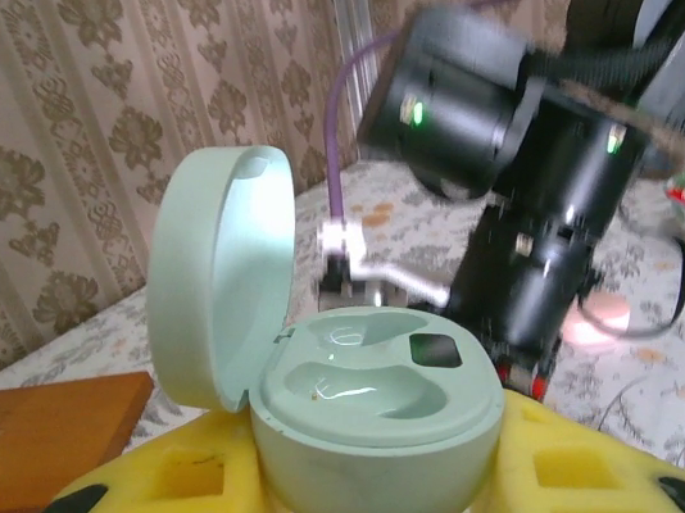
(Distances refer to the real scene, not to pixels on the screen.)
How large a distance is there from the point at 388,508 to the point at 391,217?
1.991ft

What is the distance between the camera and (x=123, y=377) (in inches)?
16.62

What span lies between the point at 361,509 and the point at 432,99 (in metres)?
0.163

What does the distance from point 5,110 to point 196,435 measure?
1.728 feet

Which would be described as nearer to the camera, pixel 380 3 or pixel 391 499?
pixel 391 499

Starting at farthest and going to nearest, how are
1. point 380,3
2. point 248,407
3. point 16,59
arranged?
point 380,3, point 16,59, point 248,407

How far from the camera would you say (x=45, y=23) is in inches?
19.45

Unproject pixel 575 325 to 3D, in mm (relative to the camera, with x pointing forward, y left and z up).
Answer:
(376, -180, -53)

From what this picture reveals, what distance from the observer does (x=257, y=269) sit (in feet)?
0.301

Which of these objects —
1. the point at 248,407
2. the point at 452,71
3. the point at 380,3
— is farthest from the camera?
the point at 380,3

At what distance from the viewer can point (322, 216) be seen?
705mm

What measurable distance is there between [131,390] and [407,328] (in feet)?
1.205

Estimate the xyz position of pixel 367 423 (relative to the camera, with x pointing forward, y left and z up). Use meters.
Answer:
(0.064, -0.003, -0.021)

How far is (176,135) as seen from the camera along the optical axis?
24.60 inches

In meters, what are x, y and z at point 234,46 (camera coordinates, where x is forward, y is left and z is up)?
(0.672, 0.146, 0.283)

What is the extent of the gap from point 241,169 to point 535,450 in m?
0.059

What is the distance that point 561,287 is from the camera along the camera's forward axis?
0.214m

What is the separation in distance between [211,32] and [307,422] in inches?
26.51

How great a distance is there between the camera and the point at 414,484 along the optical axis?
0.062 meters

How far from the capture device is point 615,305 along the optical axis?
1.242 ft

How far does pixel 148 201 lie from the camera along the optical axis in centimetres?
60.8

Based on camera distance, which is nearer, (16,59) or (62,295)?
(16,59)

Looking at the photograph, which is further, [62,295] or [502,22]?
[502,22]
